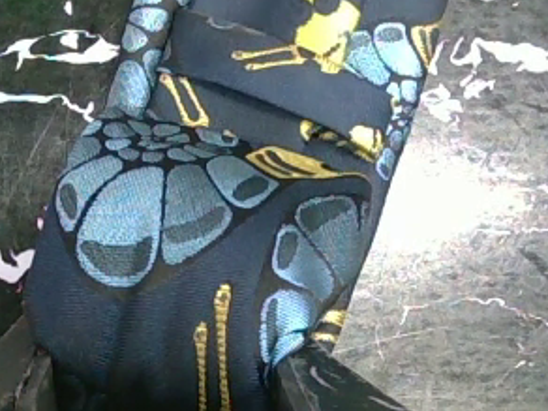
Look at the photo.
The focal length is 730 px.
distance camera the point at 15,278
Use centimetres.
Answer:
Roughly 14.9 cm.
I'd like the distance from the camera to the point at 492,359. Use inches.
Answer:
The depth is 6.6 in.
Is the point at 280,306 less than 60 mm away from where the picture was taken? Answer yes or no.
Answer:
No.
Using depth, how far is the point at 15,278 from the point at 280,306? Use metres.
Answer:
Straight line: 0.070 m.
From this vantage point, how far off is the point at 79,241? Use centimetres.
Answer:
Estimated at 10.4 cm.
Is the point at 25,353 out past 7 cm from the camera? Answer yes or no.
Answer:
Yes.
